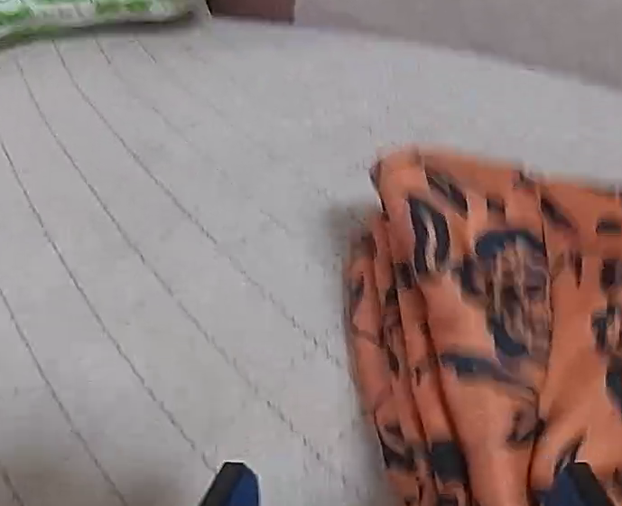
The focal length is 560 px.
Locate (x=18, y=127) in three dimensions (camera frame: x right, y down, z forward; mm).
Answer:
(-193, -86, 322)

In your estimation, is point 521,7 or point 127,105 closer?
point 127,105

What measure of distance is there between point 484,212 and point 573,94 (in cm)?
29.1

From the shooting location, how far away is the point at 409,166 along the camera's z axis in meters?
0.24

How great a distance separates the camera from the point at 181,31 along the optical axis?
432 millimetres

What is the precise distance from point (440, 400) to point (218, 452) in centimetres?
7.8

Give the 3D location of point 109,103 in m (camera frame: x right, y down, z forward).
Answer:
(-0.135, -0.100, 0.343)

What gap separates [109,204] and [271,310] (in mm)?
109

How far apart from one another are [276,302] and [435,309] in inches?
2.87

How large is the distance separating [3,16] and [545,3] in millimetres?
526

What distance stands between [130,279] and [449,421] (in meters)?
0.15

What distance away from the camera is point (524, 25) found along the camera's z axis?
53.5 cm

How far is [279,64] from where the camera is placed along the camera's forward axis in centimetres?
39.8

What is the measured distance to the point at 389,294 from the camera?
0.702ft

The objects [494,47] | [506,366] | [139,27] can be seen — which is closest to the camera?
[506,366]

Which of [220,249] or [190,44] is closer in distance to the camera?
[220,249]

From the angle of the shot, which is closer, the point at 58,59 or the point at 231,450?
the point at 231,450

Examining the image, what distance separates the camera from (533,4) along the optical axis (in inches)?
20.57

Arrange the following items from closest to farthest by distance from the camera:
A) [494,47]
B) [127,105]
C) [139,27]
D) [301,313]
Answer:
1. [301,313]
2. [127,105]
3. [139,27]
4. [494,47]

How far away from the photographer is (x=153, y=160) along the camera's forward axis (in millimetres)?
301

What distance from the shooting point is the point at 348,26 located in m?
0.55

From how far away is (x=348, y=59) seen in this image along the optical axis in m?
0.42

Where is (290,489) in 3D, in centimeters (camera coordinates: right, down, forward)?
(-0.9, 7.8, 17.3)
